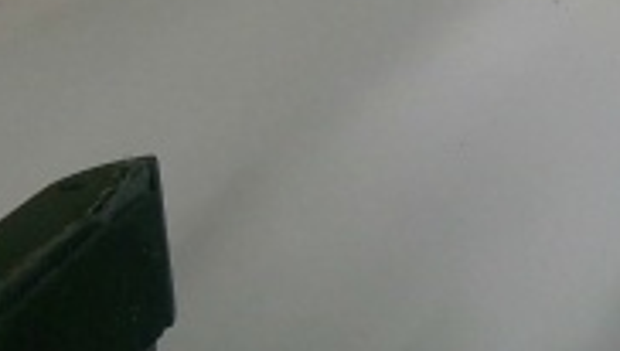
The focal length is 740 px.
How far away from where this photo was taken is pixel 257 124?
17.4 centimetres

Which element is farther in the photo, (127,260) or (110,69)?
(110,69)

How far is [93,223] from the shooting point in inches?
3.05

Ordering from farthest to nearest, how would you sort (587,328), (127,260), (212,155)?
(212,155) > (587,328) > (127,260)

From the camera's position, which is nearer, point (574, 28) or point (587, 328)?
point (587, 328)

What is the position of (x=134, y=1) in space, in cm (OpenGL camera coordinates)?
(-4.4, 4.5, -19.9)

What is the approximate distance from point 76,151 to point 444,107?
82 mm

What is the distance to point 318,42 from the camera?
0.185 metres

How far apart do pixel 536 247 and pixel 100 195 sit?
0.096 metres

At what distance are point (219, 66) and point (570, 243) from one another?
93 millimetres

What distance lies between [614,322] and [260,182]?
7.9 centimetres

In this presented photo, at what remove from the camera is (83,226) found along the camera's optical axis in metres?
0.076

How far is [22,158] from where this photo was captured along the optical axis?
177 mm

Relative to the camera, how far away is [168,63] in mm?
187

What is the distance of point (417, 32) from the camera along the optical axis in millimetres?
183

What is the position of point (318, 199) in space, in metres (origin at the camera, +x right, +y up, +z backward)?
(0.002, -0.005, -0.161)

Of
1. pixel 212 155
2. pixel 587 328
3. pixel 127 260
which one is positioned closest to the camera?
pixel 127 260

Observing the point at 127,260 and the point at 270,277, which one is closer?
the point at 127,260

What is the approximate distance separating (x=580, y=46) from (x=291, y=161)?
0.076 meters

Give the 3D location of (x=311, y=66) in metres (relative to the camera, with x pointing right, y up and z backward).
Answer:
(0.001, 0.026, -0.181)

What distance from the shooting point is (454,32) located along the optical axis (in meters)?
0.181

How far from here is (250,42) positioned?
187mm

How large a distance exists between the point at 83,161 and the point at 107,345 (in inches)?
4.03
